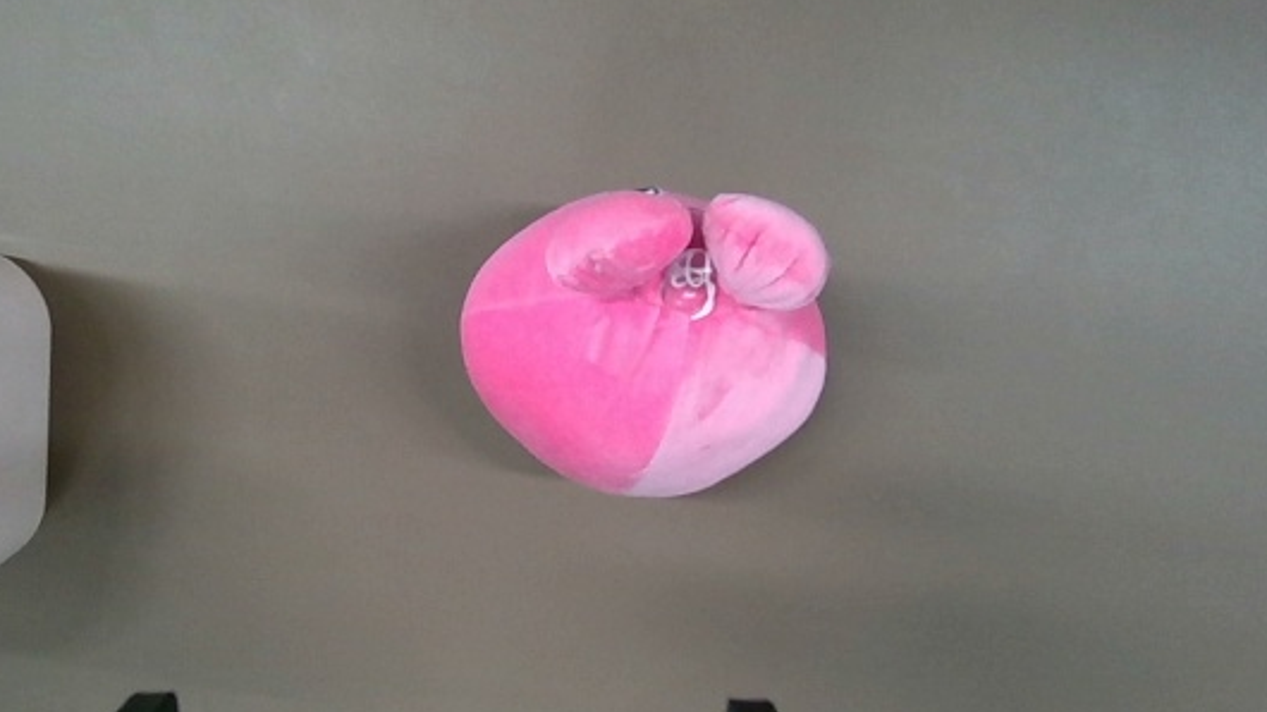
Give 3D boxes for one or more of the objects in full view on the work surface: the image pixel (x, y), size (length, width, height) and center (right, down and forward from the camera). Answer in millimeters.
- pink plush toy: [651, 342]; [159, 146, 194]; [2, -4, 454] mm

